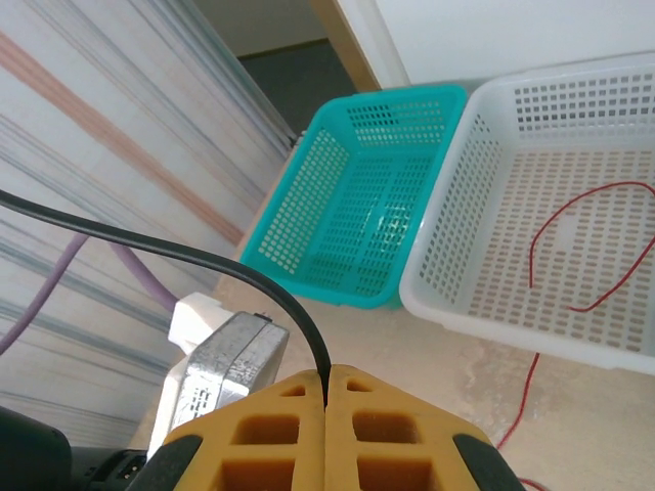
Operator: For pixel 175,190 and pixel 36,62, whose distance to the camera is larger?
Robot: Pixel 175,190.
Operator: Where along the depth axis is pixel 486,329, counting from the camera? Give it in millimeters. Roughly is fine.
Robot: Approx. 375 mm.
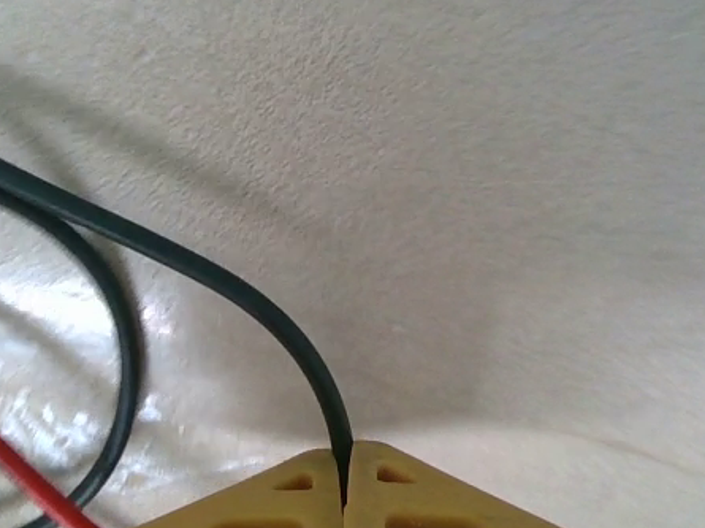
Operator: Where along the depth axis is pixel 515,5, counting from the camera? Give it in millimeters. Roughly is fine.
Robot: Approx. 77 mm.
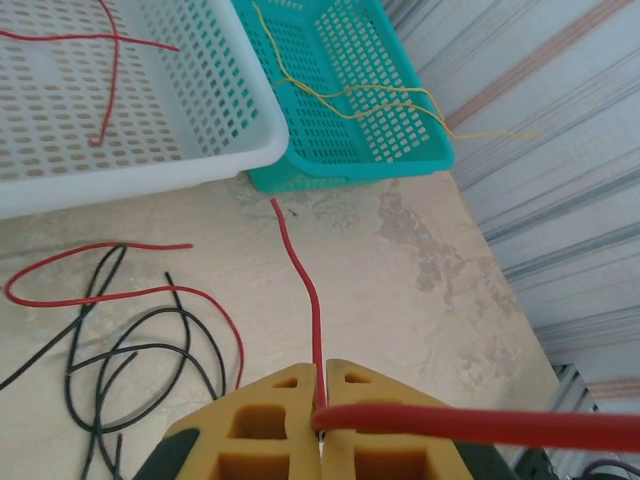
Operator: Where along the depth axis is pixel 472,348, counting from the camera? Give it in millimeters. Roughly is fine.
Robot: Approx. 521 mm.
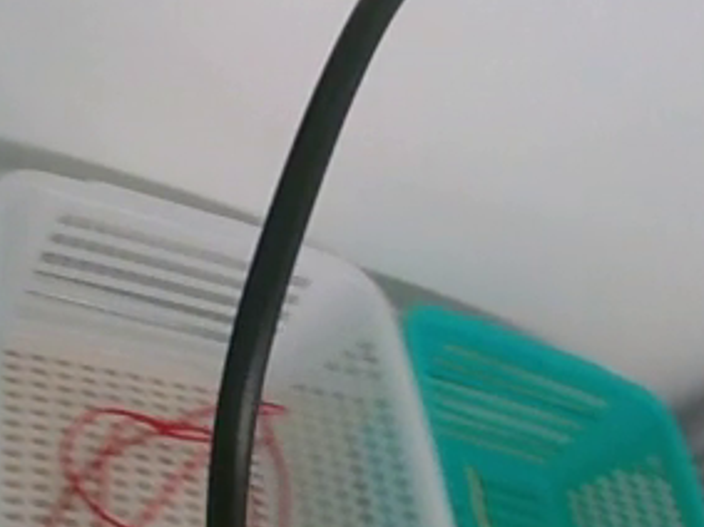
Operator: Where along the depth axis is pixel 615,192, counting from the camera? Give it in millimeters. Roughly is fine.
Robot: Approx. 736 mm.
